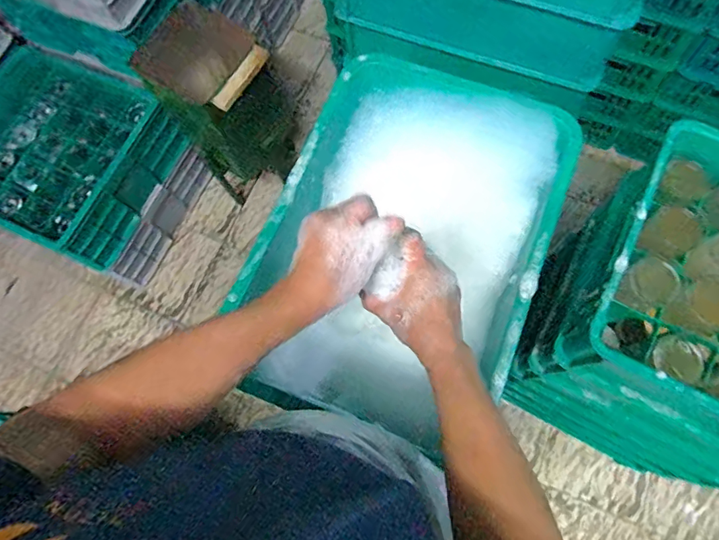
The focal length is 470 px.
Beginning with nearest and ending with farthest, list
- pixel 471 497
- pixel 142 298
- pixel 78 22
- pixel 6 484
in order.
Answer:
pixel 6 484, pixel 471 497, pixel 78 22, pixel 142 298

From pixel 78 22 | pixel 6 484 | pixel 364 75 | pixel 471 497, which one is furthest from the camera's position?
pixel 78 22

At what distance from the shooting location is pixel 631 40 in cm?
116.8

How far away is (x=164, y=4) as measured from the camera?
4.203ft

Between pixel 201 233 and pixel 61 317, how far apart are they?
51.1 cm

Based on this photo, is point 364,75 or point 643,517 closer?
point 364,75

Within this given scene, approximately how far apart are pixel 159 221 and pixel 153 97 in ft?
1.23

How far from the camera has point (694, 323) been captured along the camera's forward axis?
54.9 cm

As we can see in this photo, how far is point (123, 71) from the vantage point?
1404mm

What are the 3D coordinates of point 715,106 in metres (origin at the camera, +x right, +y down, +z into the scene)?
(1.004, -0.462, 1.256)

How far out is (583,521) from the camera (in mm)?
1321

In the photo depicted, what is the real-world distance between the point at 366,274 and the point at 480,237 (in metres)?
0.33

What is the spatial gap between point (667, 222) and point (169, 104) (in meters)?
1.28

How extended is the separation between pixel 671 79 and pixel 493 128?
90.2 centimetres

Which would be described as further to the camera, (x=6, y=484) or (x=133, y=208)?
(x=133, y=208)

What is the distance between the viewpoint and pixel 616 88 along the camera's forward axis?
129.5 centimetres

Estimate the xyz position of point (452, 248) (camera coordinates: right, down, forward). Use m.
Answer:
(0.155, -0.036, 0.759)

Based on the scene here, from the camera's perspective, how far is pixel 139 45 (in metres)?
1.33

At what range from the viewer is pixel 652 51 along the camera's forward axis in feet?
3.89

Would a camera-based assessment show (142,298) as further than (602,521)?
Yes

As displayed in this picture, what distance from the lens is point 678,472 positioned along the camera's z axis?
863mm

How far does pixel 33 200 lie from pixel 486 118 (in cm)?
123.1

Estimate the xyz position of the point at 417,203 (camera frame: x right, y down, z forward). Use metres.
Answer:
(0.100, -0.111, 0.774)
